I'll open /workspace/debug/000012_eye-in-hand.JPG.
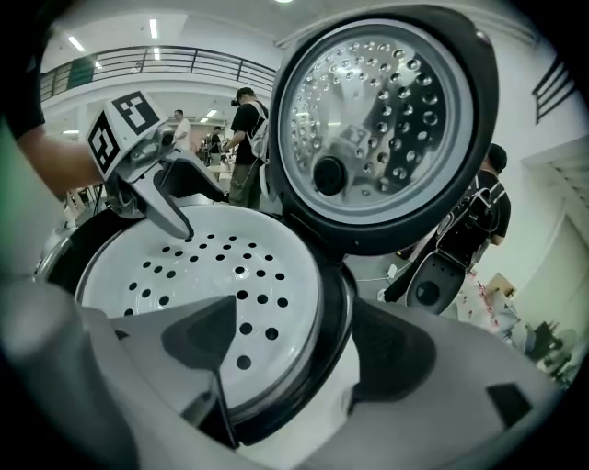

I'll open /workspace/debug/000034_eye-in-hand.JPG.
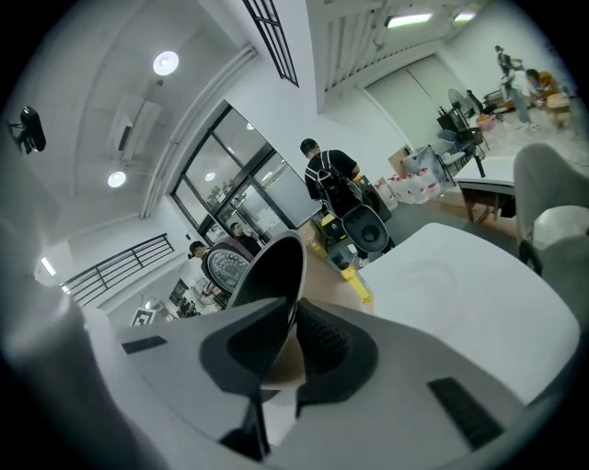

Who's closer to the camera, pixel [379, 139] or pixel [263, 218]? Pixel [379, 139]
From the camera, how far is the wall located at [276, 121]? 251 cm
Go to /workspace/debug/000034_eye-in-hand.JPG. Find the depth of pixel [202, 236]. 402 cm
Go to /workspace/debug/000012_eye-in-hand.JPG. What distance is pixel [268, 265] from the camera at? 13 cm
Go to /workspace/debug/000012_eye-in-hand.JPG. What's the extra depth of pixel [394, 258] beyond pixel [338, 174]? 171 cm
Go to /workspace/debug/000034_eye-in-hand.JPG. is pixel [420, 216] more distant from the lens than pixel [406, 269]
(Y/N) Y
